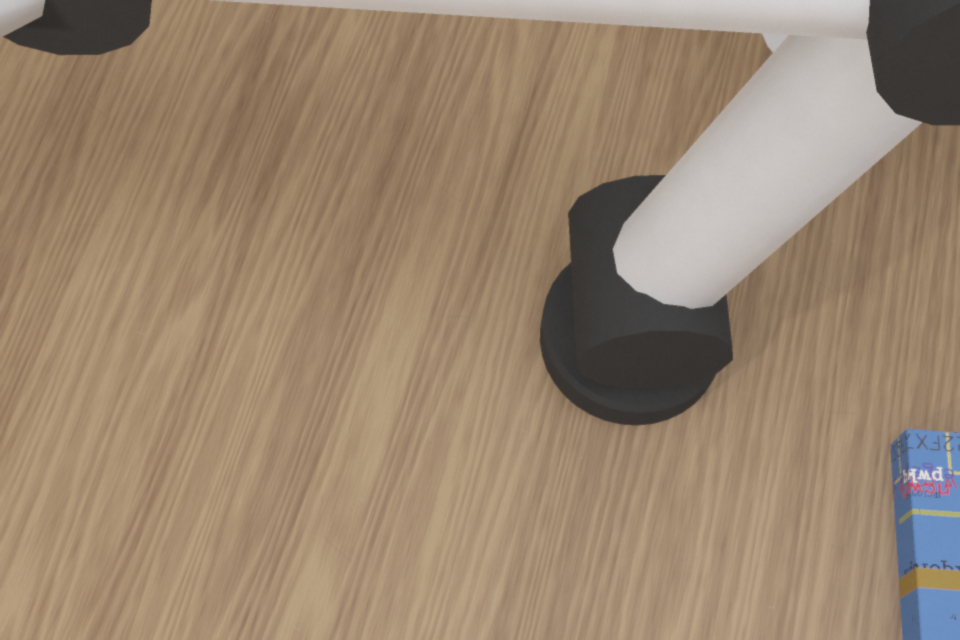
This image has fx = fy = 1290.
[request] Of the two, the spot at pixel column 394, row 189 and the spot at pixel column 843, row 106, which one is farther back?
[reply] The spot at pixel column 394, row 189.
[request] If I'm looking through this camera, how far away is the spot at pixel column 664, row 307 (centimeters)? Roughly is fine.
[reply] Approx. 78 centimetres.
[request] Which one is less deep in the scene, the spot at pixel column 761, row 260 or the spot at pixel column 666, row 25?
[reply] The spot at pixel column 666, row 25.
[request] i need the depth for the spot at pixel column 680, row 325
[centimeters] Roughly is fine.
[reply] Approx. 78 centimetres.
